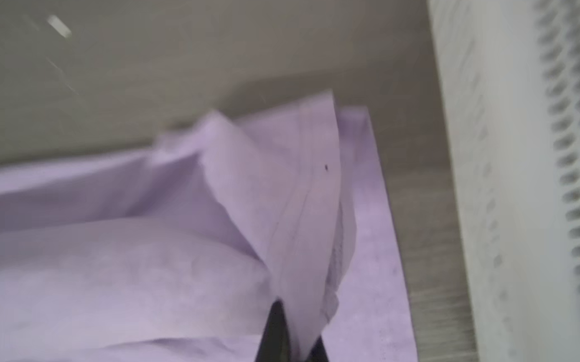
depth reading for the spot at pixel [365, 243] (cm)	16.2
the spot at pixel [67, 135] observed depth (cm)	18.5
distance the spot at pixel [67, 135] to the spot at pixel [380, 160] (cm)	19.3
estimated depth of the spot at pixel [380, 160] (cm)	16.2
